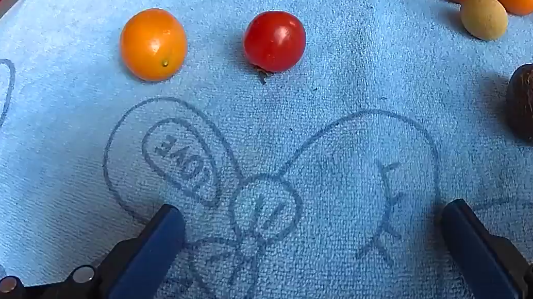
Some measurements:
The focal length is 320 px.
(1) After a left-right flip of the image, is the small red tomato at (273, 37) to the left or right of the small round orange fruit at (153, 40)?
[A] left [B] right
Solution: A
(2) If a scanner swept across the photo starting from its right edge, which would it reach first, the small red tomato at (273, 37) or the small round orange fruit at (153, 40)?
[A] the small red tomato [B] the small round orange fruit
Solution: A
